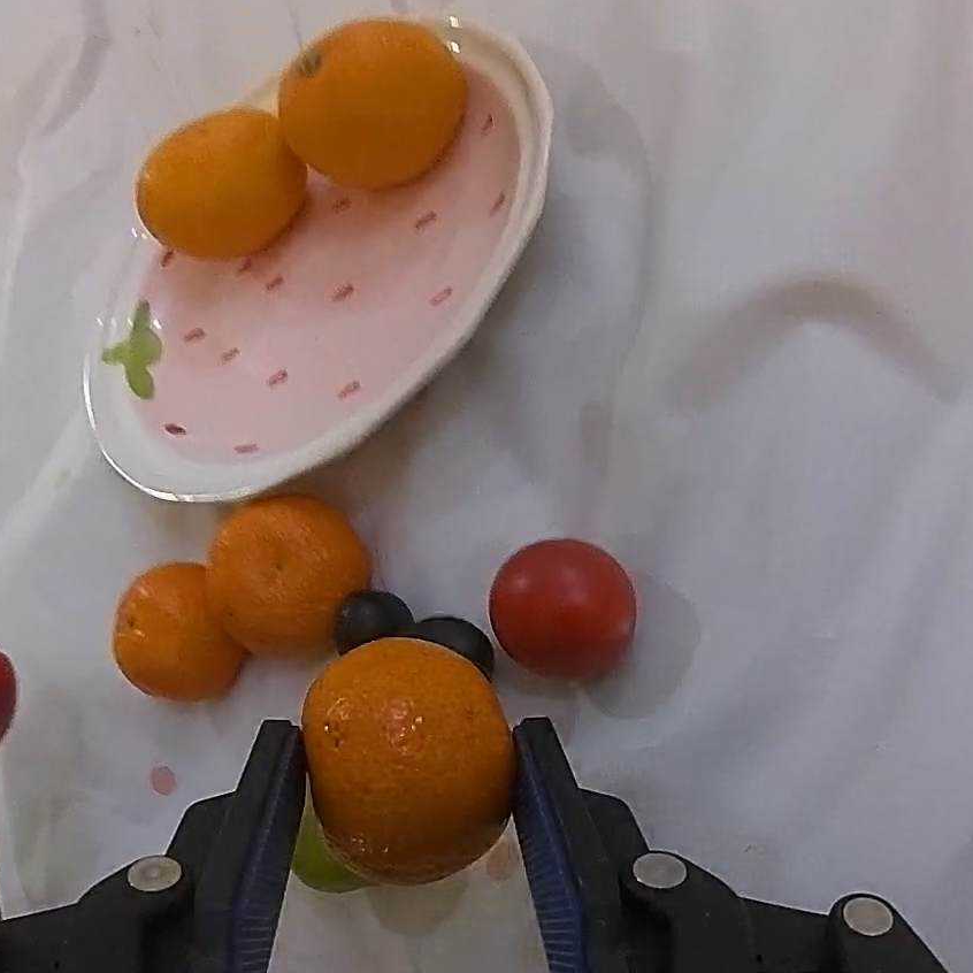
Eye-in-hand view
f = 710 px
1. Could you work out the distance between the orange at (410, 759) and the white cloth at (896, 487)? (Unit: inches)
Approx. 4.2 inches
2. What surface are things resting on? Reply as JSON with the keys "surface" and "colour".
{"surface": "wrinkled cloth or sheet-like covering", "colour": "white"}
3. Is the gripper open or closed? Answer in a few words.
Partly open, closed around an object.
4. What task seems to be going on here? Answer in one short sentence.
The gripper seems to be moving oranges onto a plate.
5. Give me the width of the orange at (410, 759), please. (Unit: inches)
Approx. 1.3 inches
